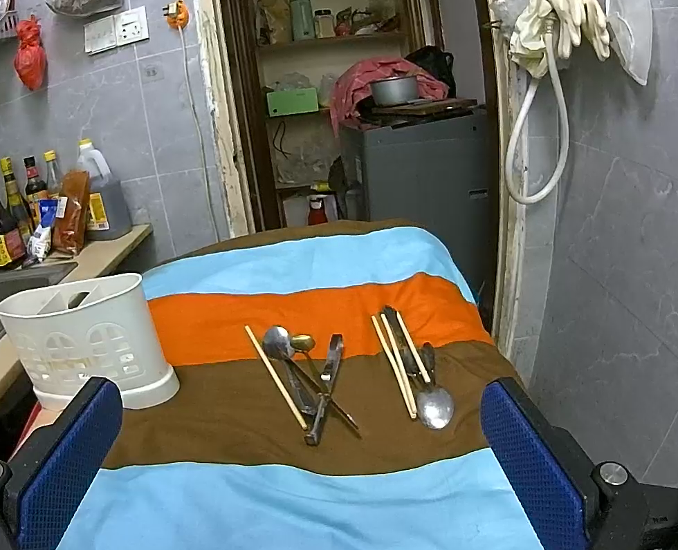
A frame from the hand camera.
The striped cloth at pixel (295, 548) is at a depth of 0.241 m.
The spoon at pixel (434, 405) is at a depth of 0.357 m.
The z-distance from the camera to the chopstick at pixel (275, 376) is 0.421 m.
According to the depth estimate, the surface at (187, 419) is 0.372 m from the camera.
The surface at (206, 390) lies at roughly 0.416 m from the camera.
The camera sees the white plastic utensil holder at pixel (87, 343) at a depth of 0.355 m.
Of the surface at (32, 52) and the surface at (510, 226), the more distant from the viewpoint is the surface at (510, 226).
